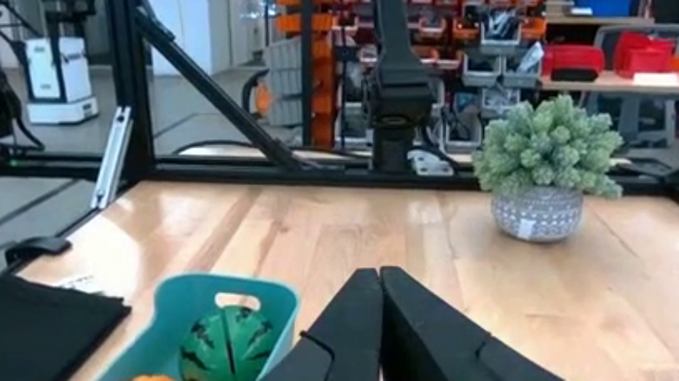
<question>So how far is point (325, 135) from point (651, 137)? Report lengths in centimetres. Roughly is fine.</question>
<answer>Around 172 centimetres</answer>
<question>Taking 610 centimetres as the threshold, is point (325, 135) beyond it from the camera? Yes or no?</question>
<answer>No</answer>
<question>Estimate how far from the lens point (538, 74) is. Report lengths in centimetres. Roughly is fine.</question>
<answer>Around 208 centimetres</answer>
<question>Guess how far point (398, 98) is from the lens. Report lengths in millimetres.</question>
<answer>Around 689 millimetres</answer>
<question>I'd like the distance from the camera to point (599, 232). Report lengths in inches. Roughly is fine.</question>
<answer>Around 23 inches</answer>
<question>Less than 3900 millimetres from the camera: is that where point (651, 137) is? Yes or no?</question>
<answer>Yes</answer>
